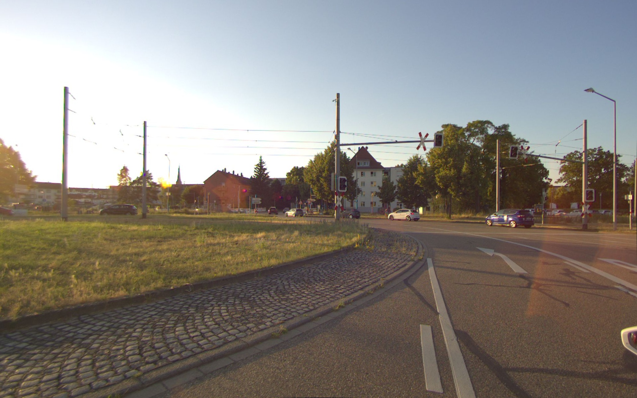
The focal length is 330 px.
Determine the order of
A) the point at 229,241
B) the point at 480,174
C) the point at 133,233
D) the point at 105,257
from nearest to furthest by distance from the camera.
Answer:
the point at 105,257, the point at 229,241, the point at 133,233, the point at 480,174

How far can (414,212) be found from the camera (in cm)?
3894

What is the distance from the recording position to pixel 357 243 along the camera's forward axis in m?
10.3

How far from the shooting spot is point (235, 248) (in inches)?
337

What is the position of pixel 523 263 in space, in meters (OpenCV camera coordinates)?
(5.07, 1.50, 8.18)

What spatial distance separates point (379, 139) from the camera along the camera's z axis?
74.9 ft

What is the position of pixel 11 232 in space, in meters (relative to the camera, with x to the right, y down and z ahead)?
(-9.49, 0.91, 10.02)

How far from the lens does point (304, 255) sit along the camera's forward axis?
25.1 feet

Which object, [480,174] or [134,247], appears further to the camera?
[480,174]

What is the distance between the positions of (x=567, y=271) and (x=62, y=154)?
2668 cm

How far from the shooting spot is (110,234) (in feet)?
35.4

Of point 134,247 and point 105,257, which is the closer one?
point 105,257

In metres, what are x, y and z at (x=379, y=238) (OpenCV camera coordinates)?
(2.22, 1.35, 12.39)

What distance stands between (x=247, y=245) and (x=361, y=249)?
3.25 meters

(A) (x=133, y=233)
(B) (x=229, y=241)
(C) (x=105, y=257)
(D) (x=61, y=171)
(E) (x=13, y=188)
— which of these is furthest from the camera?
(E) (x=13, y=188)

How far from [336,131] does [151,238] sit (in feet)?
47.8

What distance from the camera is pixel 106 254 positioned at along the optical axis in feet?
23.7

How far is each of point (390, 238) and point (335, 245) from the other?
392cm

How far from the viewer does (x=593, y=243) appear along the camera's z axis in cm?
1313

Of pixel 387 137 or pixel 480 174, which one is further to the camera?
pixel 480 174

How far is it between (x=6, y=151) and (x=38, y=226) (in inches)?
2463

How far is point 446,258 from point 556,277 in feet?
8.23

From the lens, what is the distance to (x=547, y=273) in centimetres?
702
